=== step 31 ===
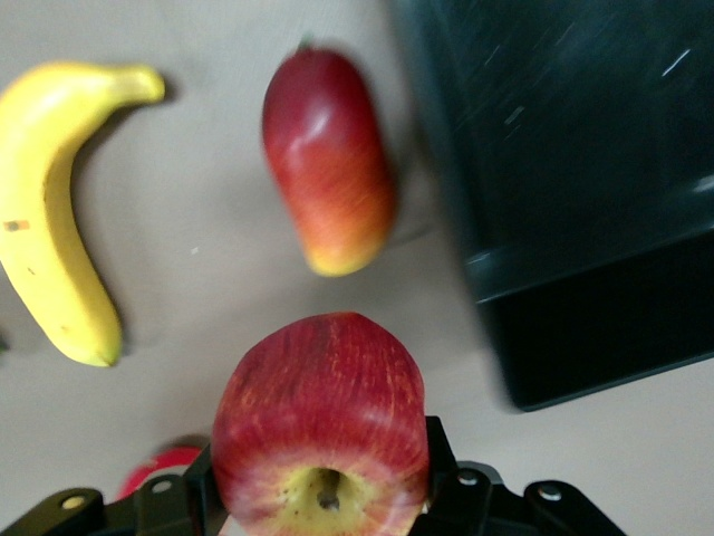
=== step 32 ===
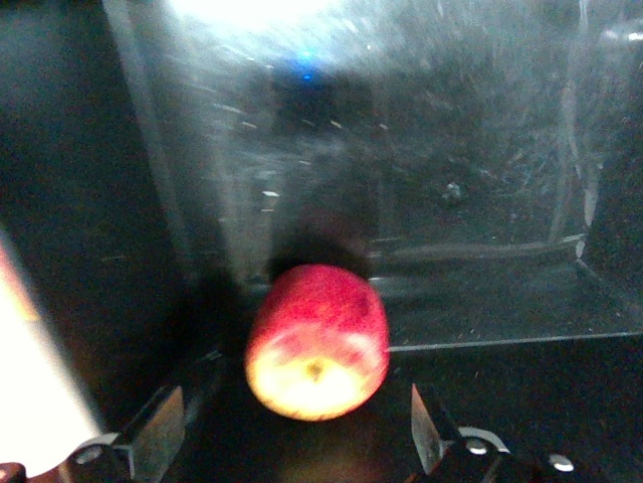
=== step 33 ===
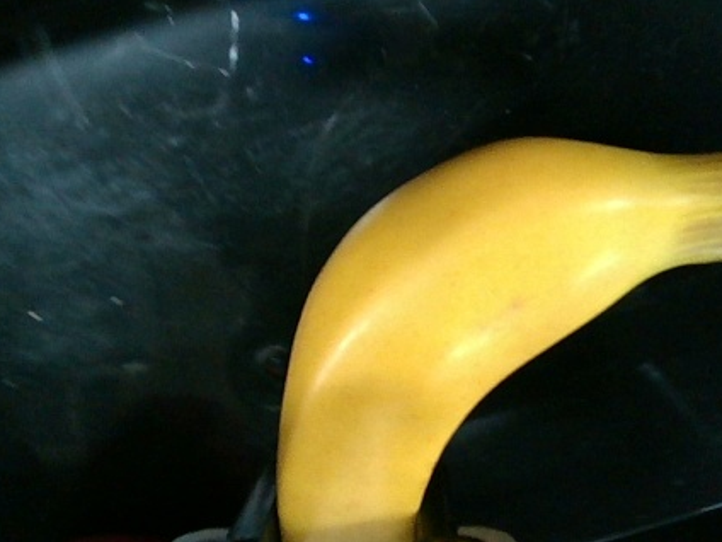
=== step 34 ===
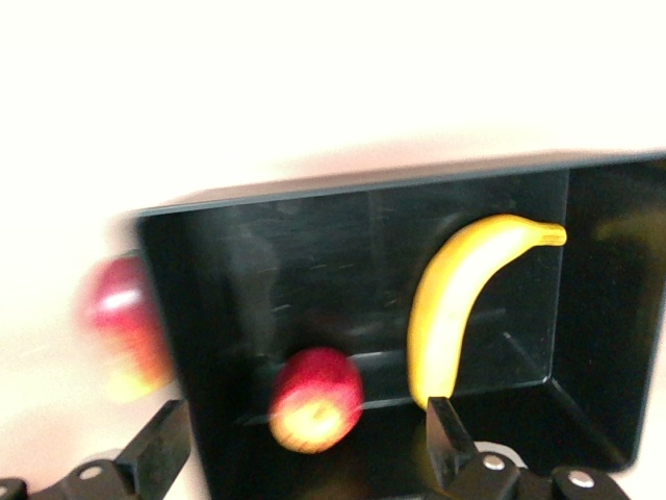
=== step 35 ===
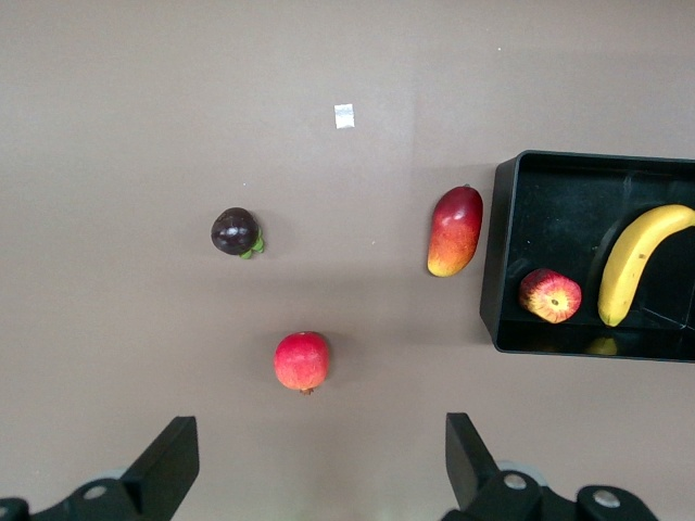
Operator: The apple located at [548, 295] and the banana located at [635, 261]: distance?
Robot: 12.5 centimetres
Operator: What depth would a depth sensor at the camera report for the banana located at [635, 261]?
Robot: 54.4 centimetres
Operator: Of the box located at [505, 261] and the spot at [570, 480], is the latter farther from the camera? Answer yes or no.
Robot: Yes
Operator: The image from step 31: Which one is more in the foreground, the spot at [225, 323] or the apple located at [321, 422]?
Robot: The apple located at [321, 422]
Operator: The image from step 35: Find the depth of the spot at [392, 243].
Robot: 58.6 centimetres
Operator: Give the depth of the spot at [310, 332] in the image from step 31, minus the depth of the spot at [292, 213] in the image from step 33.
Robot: -4.1 centimetres
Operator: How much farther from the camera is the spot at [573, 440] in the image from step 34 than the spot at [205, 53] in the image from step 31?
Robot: 9.0 centimetres
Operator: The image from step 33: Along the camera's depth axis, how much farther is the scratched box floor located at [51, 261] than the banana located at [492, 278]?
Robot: 7.6 centimetres
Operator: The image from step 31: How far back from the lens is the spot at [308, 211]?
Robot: 22.4 centimetres
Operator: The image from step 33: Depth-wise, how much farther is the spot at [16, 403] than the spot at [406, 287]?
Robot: 9.4 centimetres
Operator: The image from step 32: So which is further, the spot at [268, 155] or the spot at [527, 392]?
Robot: The spot at [527, 392]
